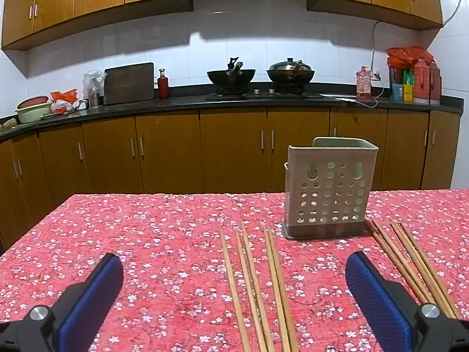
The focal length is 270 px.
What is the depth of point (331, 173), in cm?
36.5
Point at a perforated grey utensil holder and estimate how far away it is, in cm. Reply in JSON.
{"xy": [327, 175], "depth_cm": 36.6}
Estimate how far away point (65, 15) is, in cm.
137.9
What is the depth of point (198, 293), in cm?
29.8
